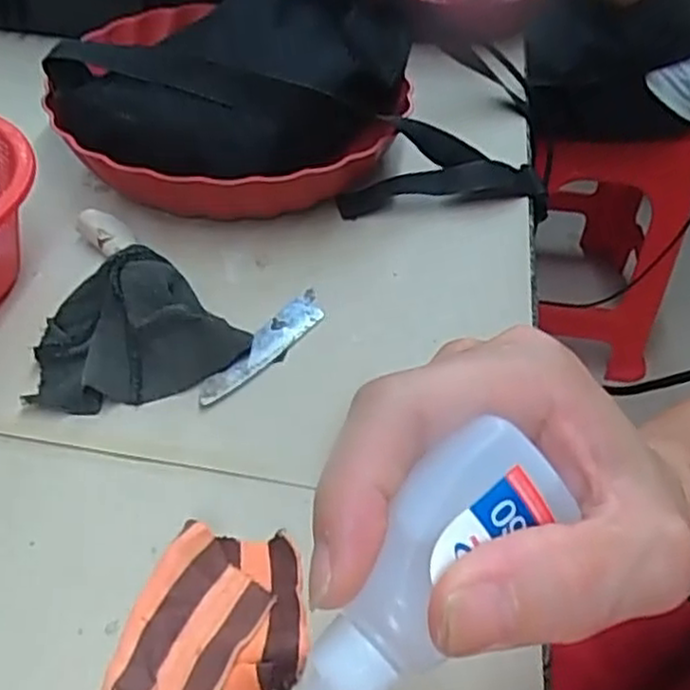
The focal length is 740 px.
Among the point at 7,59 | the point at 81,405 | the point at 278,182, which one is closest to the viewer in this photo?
the point at 81,405

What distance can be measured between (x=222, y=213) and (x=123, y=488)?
0.627ft

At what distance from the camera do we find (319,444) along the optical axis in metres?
0.366

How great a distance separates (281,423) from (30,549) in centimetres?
12.8

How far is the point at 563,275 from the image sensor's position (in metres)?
1.495

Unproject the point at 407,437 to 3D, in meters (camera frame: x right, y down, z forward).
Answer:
(0.013, 0.019, 0.150)

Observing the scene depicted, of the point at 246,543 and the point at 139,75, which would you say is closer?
the point at 246,543

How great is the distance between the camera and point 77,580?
0.314 meters

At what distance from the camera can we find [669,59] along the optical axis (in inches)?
36.74

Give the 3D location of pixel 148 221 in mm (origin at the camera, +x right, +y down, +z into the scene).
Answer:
(-127, -80, 474)

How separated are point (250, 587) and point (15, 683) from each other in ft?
0.314

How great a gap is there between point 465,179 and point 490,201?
23mm

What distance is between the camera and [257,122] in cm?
45.7

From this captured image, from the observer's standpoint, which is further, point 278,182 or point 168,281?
point 278,182

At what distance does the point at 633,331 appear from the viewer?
4.134 ft

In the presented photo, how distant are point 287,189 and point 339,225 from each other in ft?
0.167

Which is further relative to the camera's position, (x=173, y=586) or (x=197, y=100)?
(x=197, y=100)

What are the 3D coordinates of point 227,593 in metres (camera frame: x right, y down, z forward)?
(-0.049, 0.104, 0.308)

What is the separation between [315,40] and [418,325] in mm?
198

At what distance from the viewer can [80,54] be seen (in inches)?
17.67

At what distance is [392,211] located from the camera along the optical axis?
0.489 meters

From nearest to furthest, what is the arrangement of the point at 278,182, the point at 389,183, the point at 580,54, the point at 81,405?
the point at 81,405 → the point at 278,182 → the point at 389,183 → the point at 580,54

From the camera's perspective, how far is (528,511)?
0.151 meters
